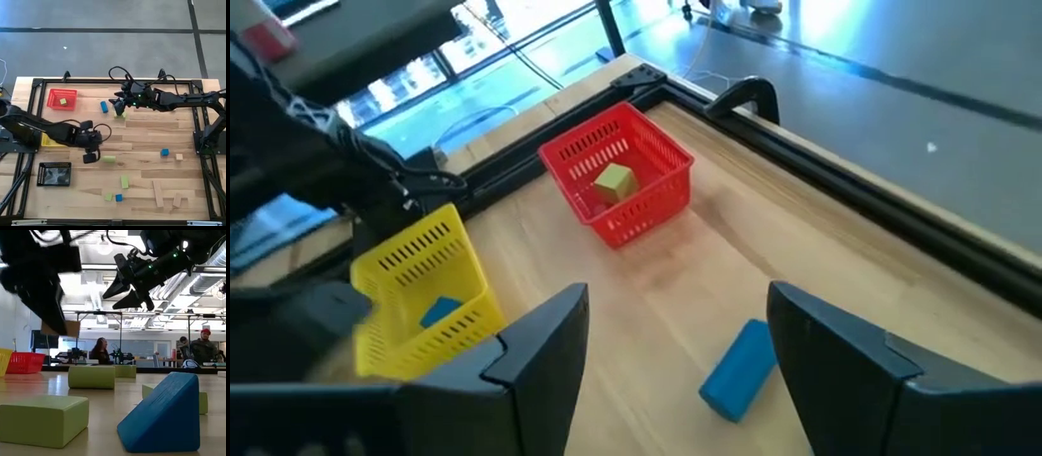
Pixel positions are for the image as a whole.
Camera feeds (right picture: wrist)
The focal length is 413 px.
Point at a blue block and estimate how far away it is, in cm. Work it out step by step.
Pixel: (739, 368)
Endpoints: (725, 356), (764, 383)
Apparent span = √((764 - 725)² + (383 - 356)²) = 47 px
True span ≈ 2.9 cm
Depth = focal length · true span / apparent span = 413 · 2.9 / 47 = 25.5 cm
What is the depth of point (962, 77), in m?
1.72
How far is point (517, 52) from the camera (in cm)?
317.3
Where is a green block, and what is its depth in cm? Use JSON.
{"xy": [615, 182], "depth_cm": 41.9}
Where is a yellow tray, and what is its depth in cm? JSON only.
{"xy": [420, 292], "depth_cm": 43.4}
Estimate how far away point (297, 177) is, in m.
0.38
